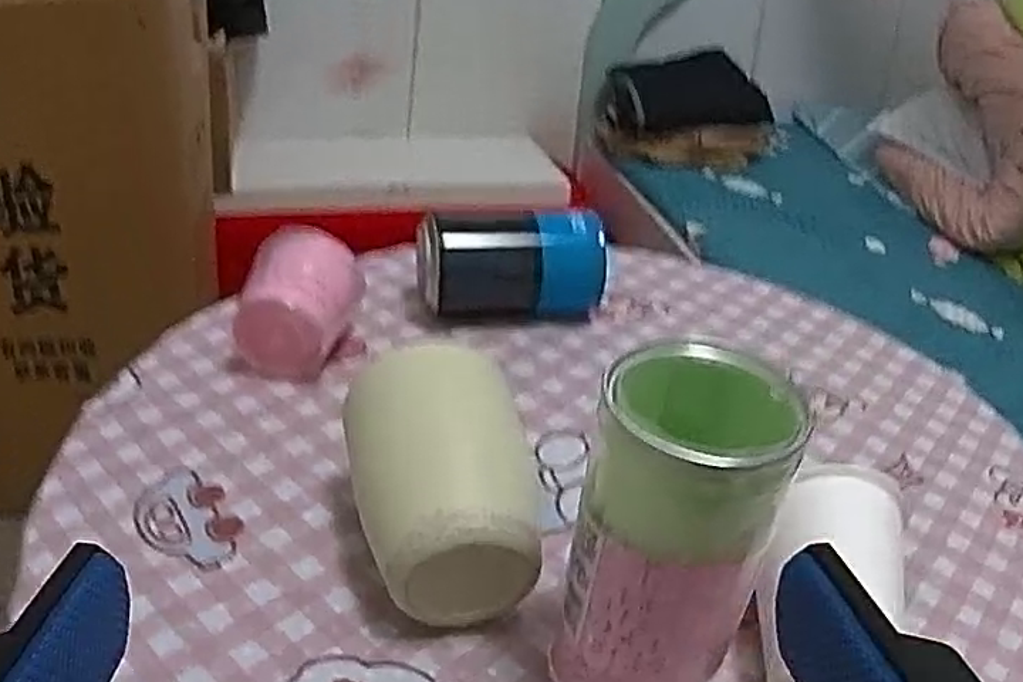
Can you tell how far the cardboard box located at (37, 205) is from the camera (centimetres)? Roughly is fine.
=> 107 centimetres
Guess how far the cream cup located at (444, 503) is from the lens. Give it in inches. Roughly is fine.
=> 12 inches
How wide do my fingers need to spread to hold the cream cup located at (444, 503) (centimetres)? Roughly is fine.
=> 7 centimetres
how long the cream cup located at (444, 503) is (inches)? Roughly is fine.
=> 5 inches
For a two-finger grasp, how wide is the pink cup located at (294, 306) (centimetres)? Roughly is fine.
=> 7 centimetres
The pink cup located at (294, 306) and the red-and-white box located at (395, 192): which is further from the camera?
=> The red-and-white box
